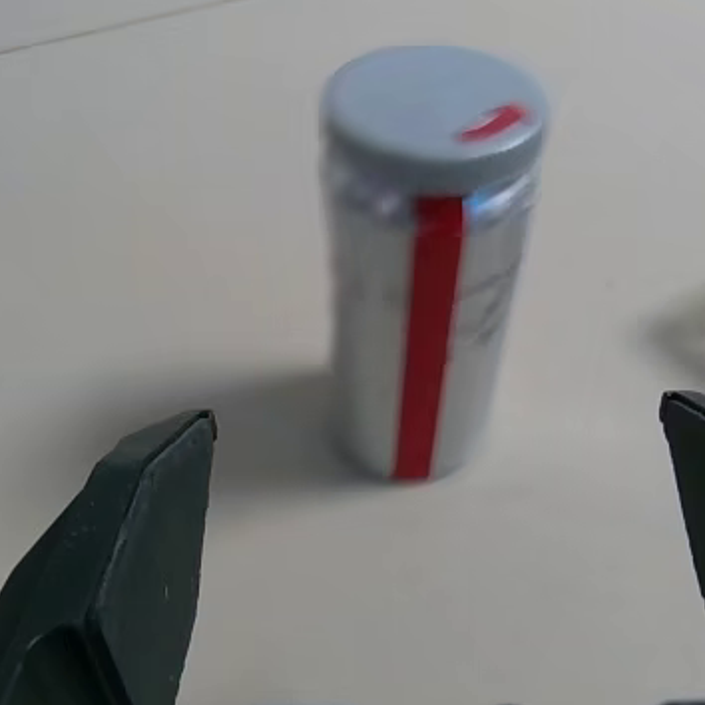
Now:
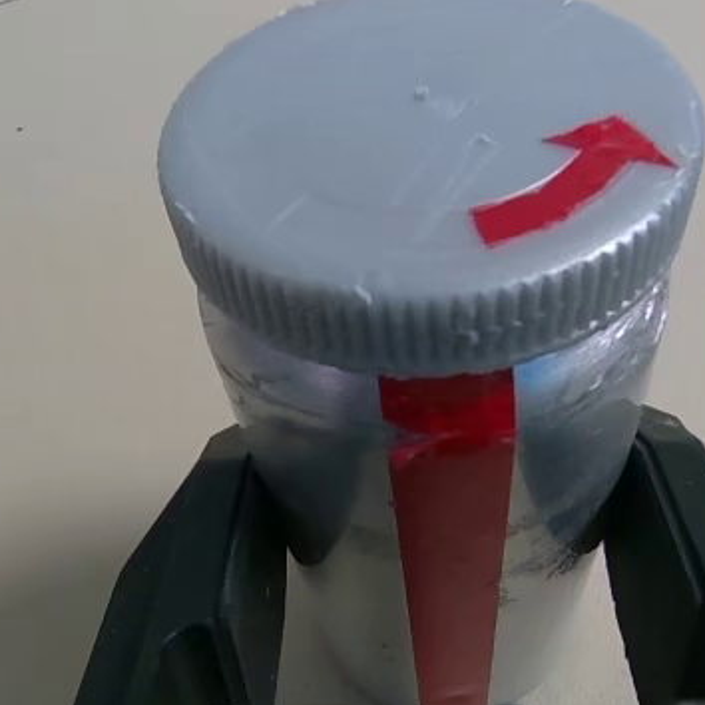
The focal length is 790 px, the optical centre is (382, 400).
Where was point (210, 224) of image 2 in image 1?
[346, 128]
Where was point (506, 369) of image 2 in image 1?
[460, 197]
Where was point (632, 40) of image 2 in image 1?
[505, 75]
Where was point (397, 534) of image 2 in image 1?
[401, 288]
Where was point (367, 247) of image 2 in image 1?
[407, 137]
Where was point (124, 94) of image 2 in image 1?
[161, 111]
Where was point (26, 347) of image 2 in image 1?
[114, 270]
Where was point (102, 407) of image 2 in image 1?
[172, 307]
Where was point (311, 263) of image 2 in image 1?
[387, 141]
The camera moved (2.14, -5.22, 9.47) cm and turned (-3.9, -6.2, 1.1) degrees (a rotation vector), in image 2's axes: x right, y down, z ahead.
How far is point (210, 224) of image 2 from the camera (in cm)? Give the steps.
Same point in image 1: (346, 128)
Lens distortion: small
With the camera's turn undone = (346, 128) rotated by (3.9, 6.2, -1.1) degrees = (426, 66)
Shift in x = 426 - 210 = 216 px
Pixels from centre = 426 - 382 = 44 px
Depth = (focal length * move right - pixels from centre * move ahead) / shift = (790 * 2.14 - 44 * 9.47) / 216 = (1690.6 - 416.68) / 216 = 1273.92 / 216 = 5.9 cm
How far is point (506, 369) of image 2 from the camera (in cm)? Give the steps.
Same point in image 1: (460, 197)
Lens distortion: small
With the camera's turn undone = (460, 197) rotated by (3.9, 6.2, -1.1) degrees = (546, 132)
Shift in y = 132 - 369 = -237 px
Pixels from centre = 132 - 400 = -268 px
Depth = (focal length * move down - pixels from centre * move ahead) / shift = (790 * (-5.22) - (-268) * 9.47) / (-237) = (-4123.8 - (-2537.96)) / (-237) = -1585.84 / (-237) = 6.7 cm
